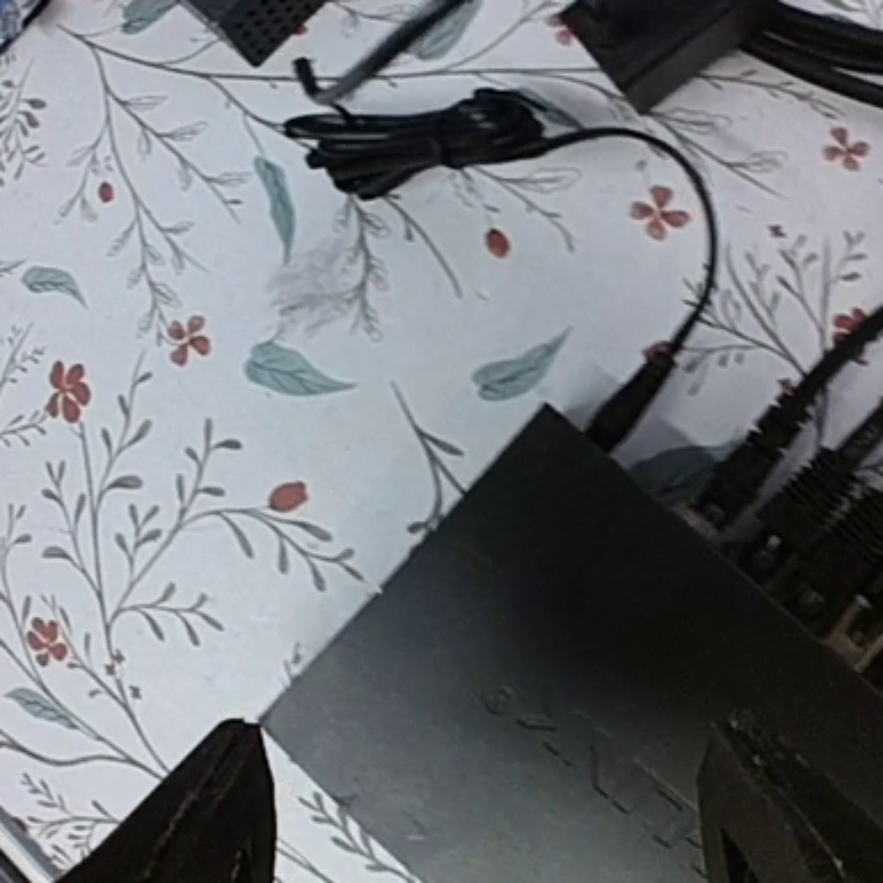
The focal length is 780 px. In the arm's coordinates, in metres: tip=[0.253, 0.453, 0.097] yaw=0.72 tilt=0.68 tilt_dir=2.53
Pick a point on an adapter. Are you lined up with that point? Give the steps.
Adapter: pixel (689, 1)
Where the gripper would land, going straight down: (543, 672)
Offset right in the picture ≈ 0.042 m
Offset up in the picture ≈ 0.142 m
Picture right, in the arm's axes = (cos(yaw), sin(yaw)) = (cos(0.72), sin(0.72)) = (0.752, 0.659)
Picture up, in the arm's axes = (-sin(yaw), cos(yaw)) = (-0.659, 0.752)
Move = offset right × picture right + offset up × picture up = 0.042 × (0.752, 0.659) + 0.142 × (-0.659, 0.752) = (-0.062, 0.134) m
New position = tip + move = (0.253, 0.453) + (-0.062, 0.134) = (0.191, 0.587) m
Length of the move = √((-0.062)² + 0.134²) = 0.148 m
Lined up (within 0.02 m)? 0.148 ≥ 0.02, so no
